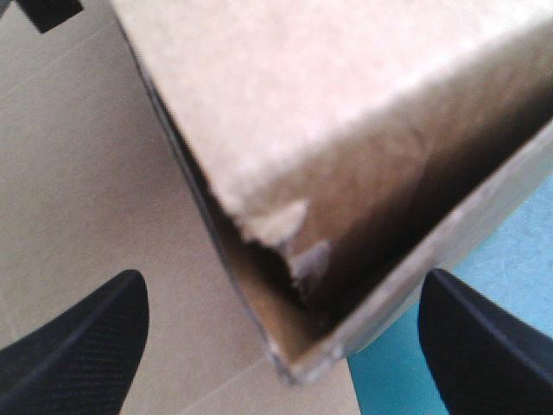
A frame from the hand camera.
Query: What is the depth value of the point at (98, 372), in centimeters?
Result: It's about 9.3 centimeters away.
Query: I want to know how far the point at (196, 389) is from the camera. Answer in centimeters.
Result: Its depth is about 22.8 centimeters.
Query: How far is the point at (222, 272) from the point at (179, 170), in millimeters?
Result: Looks like 73 millimeters.
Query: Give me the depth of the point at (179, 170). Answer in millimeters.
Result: 274 millimeters, roughly.
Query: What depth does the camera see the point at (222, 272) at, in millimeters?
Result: Around 245 millimeters.
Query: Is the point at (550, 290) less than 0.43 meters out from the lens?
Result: yes
